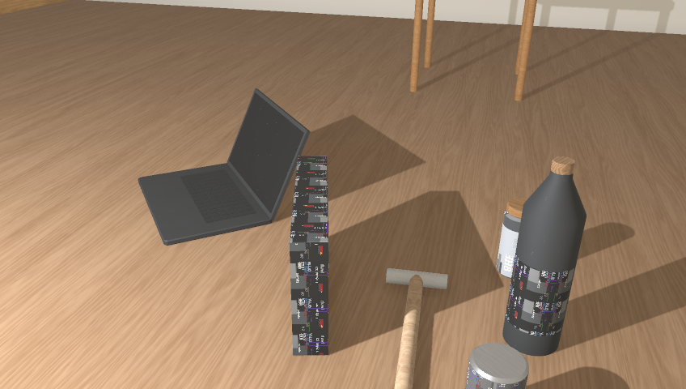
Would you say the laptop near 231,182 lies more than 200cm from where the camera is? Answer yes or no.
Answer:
no
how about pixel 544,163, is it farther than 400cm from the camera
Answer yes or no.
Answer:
no
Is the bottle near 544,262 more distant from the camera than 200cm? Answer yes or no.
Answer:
no
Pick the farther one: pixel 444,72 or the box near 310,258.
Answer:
Pixel 444,72, I'd say.
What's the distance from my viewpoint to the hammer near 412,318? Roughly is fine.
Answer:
The camera is 97cm from the hammer near 412,318.
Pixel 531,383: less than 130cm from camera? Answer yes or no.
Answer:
yes
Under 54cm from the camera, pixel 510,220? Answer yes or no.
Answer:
no
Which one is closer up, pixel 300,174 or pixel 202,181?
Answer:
It looks like pixel 300,174 is nearer.
